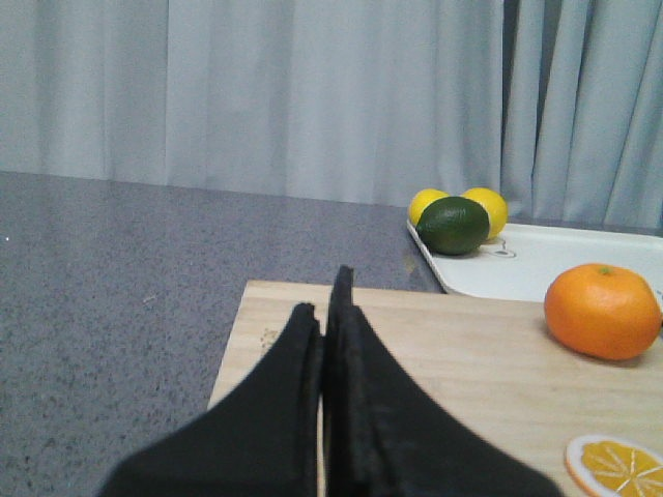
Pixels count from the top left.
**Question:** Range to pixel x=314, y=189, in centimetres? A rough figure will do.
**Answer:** 80 centimetres

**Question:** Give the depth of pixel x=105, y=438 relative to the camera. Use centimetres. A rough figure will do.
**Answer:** 26 centimetres

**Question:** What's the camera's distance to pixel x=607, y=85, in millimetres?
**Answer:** 761 millimetres

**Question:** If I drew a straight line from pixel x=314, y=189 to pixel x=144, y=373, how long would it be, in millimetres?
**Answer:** 516 millimetres

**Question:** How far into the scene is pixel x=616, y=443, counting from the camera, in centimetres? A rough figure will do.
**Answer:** 26 centimetres

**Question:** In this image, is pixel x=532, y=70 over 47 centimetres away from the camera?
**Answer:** Yes

